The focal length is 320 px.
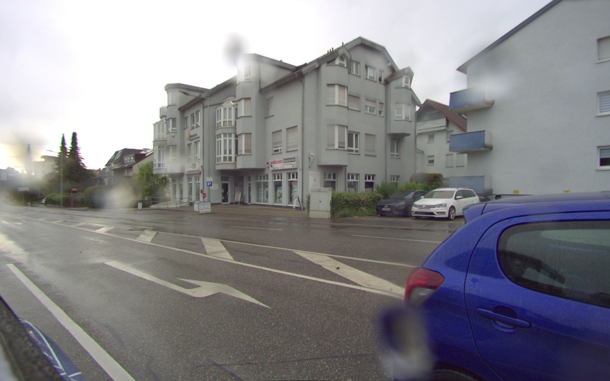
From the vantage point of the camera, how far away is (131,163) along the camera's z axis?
61.9 m

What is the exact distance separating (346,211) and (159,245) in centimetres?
994

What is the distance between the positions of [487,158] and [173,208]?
27.3 meters

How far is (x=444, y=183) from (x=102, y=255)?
22305 mm

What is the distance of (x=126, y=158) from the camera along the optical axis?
207ft

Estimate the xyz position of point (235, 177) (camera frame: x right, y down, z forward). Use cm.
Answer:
(-618, -113, 3015)

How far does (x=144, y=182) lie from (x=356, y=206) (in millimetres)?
31826

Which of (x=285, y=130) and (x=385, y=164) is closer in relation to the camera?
(x=285, y=130)

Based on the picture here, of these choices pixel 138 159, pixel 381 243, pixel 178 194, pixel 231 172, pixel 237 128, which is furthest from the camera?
pixel 138 159

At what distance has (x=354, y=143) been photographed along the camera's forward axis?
25184mm

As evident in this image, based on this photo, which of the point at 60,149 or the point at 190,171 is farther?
the point at 60,149

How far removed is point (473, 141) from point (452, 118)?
67.7 feet

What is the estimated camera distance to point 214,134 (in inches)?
1137

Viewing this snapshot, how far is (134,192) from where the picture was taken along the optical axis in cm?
4812

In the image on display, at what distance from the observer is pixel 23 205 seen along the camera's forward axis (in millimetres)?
76299

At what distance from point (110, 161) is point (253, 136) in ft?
219

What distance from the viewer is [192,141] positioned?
30.8 m

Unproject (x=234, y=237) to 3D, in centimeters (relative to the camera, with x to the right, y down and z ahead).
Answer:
(-216, 156, 1049)

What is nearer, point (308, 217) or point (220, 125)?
point (308, 217)

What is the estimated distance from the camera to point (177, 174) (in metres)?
32.7

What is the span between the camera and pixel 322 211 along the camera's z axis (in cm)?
1633

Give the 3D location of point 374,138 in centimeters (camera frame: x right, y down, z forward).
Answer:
(627, -414, 2663)

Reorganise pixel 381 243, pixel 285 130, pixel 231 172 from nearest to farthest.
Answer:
pixel 381 243 → pixel 285 130 → pixel 231 172
